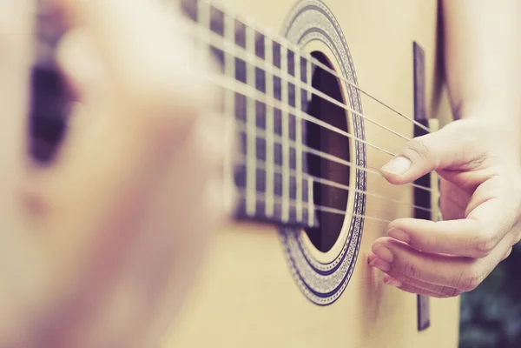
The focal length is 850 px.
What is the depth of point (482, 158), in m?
0.420
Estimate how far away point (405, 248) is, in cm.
39.0
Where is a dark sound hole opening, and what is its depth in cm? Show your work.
Location: (325, 164)
Edges: (321, 53), (328, 250)
Size in the image = √((328 - 321)² + (250 - 53)²) = 197 px
Physical size ≈ 8.5 cm
Depth = focal length · physical size / size in the image = 850 · 8.5 / 197 = 36.7 cm
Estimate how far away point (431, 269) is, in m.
0.393
